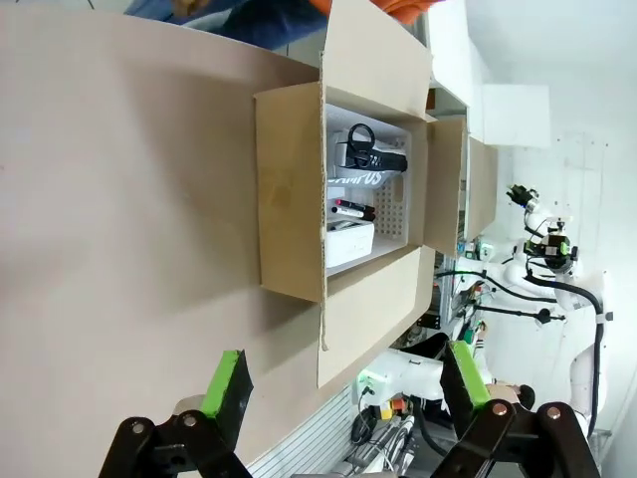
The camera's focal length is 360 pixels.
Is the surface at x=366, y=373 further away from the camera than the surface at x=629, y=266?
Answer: No.
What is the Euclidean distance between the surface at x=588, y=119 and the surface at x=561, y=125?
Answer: roughly 0.29m
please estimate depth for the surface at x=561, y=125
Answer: Looks like 2.64m.
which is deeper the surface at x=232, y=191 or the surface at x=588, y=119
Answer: The surface at x=588, y=119 lies farther out.
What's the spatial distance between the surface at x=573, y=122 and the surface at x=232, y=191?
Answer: My estimate is 3.40m.
